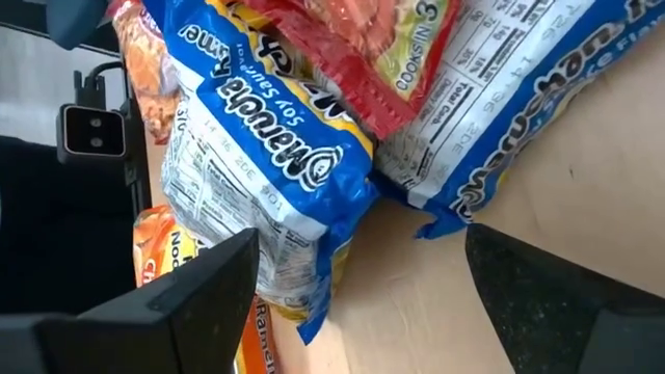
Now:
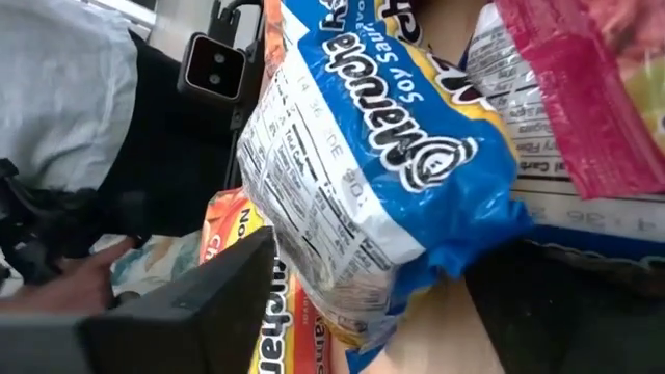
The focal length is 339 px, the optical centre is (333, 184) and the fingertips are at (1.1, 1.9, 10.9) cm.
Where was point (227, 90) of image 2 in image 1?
[112, 150]
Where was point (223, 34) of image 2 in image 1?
[93, 100]
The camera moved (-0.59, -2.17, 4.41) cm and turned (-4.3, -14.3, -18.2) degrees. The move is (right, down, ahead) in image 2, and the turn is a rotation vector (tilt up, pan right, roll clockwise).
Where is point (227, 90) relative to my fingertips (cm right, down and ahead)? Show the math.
Same point in image 1: (112, 150)
Lens distortion: small
Without the rotation = (112, 150) rotated by (4.3, 14.3, 18.2) degrees = (236, 81)
Shift in x = 236 − 227 = 9 px, too small to triangulate
Depth by eye ≈ 27.8 cm
Right of the camera = (x − centre x) × depth / focal length = (227 − 333) × 27.8 / 339 = -8.7 cm
Down from the camera = (y − centre y) × depth / focal length = (90 − 184) × 27.8 / 339 = -7.7 cm
From the fingertips = (right, down, depth) − fingertips = (-8.7, -7.7, 27.8) − (1.1, 1.9, 10.9) = (-9.8, -9.6, 16.9) cm
Between the fingers? no
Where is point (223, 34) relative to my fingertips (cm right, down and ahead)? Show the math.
Same point in image 1: (93, 100)
Lens distortion: small, but there's too little parallax to triangulate reliably
Depth by eye ≈ 28.2 cm
Right of the camera = (x − centre x) × depth / focal length = (223 − 333) × 28.2 / 339 = -9.2 cm
Down from the camera = (y − centre y) × depth / focal length = (34 − 184) × 28.2 / 339 = -12.5 cm
From the fingertips = (right, down, depth) − fingertips = (-9.2, -12.5, 28.2) − (1.1, 1.9, 10.9) = (-10.3, -14.4, 17.3) cm
Between the fingers? no
